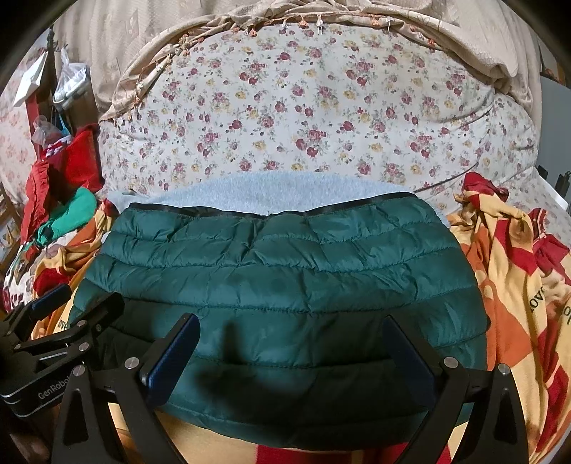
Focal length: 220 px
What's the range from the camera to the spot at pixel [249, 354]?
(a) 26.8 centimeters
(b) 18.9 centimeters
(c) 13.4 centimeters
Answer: c
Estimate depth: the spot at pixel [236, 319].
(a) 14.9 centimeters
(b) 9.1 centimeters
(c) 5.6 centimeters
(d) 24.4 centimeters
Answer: a
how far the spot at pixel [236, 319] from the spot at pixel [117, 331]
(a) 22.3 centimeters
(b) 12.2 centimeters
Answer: b
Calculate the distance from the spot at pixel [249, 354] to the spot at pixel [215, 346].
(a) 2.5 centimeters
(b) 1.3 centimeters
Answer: a
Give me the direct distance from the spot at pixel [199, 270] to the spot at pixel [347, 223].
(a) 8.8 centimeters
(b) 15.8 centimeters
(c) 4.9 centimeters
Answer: b
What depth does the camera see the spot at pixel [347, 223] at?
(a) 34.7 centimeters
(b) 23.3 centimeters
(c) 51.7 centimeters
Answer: b
